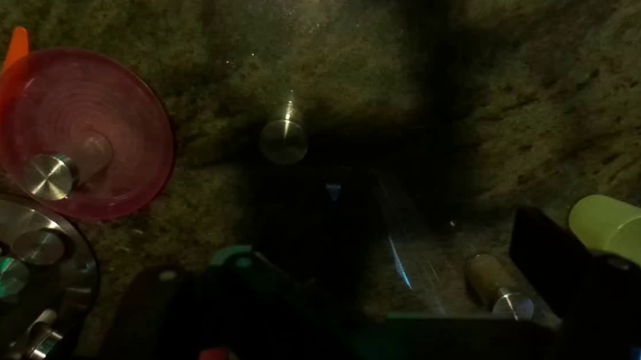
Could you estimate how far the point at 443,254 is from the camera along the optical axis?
33.3cm

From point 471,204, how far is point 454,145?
49 millimetres

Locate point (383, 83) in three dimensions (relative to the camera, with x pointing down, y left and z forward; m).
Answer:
(-0.065, -0.043, 0.286)

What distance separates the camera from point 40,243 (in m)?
0.31

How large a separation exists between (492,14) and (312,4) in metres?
0.12

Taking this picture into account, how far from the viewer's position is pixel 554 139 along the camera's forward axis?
30.4cm

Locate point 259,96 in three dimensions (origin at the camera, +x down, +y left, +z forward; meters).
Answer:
(-0.056, 0.041, 0.285)

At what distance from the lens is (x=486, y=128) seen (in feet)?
0.98

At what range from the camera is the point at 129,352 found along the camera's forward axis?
8.3 cm

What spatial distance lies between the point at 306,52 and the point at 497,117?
0.457 ft

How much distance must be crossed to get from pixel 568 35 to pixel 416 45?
100 millimetres

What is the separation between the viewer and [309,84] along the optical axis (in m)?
0.28

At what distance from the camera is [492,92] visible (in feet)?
0.95

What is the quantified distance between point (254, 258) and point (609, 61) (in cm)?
28.9

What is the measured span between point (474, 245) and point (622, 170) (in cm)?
11.8

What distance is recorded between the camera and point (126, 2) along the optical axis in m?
0.26

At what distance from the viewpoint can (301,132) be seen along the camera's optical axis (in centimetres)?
29.5

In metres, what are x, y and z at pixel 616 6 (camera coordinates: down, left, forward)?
(-0.111, -0.190, 0.274)
